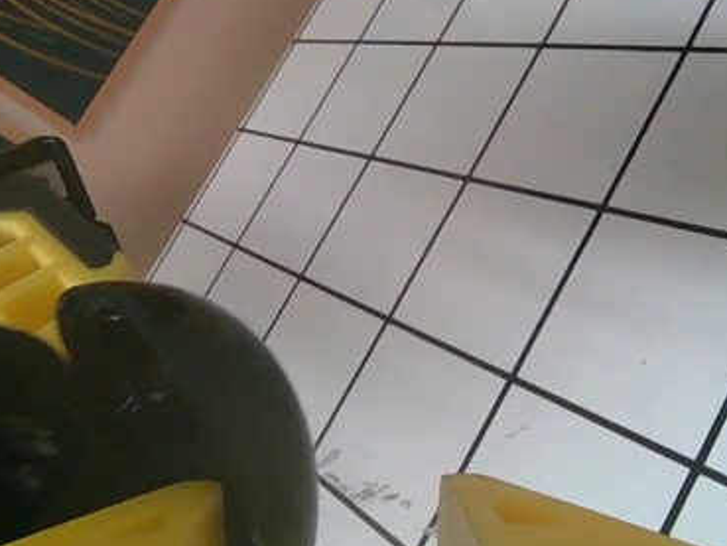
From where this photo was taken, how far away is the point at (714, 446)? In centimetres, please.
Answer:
Maybe 32.3cm.
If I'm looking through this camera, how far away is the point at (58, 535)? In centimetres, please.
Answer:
Maybe 7.6cm.
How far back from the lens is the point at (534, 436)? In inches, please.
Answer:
That's 14.8in.
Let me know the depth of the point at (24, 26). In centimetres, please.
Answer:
Depth: 64.9cm.
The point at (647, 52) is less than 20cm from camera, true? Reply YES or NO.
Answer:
NO
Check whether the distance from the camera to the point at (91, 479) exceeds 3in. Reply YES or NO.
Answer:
YES
